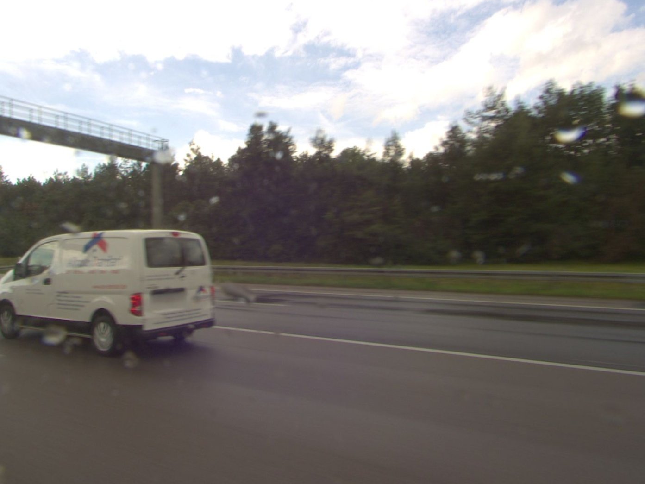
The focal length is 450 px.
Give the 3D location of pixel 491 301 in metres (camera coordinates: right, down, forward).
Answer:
(5.12, 1.75, 14.49)

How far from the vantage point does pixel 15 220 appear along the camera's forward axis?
166 ft

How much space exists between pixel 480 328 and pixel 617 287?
13077mm

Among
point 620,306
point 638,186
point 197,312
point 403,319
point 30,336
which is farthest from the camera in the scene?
point 638,186

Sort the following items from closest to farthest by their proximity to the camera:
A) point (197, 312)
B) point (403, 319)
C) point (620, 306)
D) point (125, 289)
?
1. point (197, 312)
2. point (125, 289)
3. point (403, 319)
4. point (620, 306)

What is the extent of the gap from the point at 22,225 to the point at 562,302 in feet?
178

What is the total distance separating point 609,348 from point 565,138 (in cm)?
3329

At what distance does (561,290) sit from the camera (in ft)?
64.7

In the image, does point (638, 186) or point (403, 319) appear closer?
point (403, 319)

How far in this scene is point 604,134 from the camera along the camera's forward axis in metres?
38.6

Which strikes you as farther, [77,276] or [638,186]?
[638,186]

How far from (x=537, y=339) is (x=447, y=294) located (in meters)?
8.51

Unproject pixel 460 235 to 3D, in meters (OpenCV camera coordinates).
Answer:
(9.85, -0.47, 34.14)

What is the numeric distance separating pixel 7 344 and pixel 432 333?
7.51 metres

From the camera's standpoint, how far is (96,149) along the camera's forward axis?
2619 cm

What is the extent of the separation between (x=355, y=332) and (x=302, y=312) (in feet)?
9.76

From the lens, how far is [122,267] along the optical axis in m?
6.18

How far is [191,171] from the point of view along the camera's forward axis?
4298 centimetres

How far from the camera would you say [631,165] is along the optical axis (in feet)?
120

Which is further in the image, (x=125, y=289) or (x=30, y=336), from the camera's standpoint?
(x=30, y=336)

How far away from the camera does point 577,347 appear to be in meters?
7.71

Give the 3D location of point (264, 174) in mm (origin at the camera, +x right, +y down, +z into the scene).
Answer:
(-4388, -4889, 33889)

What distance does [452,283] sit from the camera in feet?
72.4
